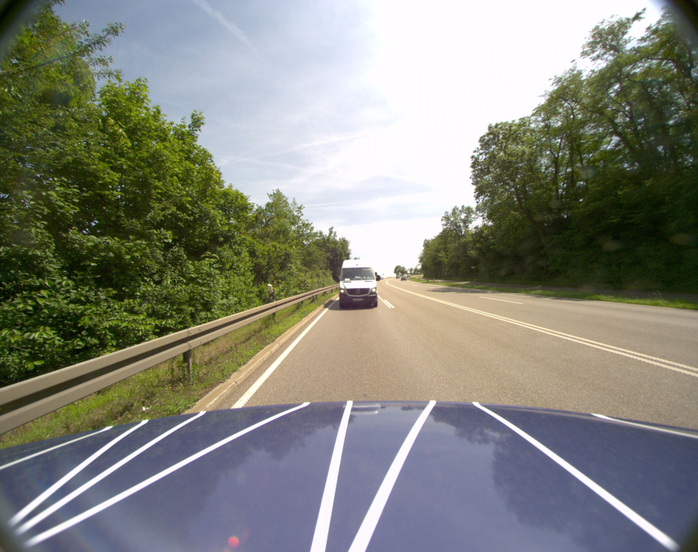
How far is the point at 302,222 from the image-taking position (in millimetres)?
22247

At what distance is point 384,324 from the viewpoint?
8656mm

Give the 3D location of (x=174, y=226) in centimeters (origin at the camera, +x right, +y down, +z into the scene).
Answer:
(-535, -159, 746)

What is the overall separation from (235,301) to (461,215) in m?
52.7

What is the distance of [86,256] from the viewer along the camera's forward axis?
4.78m

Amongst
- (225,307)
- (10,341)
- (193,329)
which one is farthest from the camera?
(225,307)

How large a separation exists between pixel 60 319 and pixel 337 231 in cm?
3921

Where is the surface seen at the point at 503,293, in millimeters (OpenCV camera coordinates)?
(12383, 1166, 19871)

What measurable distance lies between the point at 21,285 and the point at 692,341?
13.0 metres

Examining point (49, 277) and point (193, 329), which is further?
point (193, 329)

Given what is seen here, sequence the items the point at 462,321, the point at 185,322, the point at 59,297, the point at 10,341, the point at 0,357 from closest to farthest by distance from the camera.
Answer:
the point at 0,357, the point at 10,341, the point at 59,297, the point at 185,322, the point at 462,321

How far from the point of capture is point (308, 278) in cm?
2005

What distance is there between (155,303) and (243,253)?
20.0 feet

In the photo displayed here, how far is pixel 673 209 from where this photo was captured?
1479 cm

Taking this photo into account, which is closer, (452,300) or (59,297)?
(59,297)

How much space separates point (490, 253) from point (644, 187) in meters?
20.2

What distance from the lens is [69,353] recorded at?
4055 millimetres

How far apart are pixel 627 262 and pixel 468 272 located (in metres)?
30.1

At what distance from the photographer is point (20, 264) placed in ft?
12.4

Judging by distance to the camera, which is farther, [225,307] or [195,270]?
[225,307]

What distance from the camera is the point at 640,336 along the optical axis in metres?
6.12

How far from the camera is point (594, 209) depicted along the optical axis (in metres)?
18.2

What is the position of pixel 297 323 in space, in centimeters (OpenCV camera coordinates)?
(-178, 153, 833)
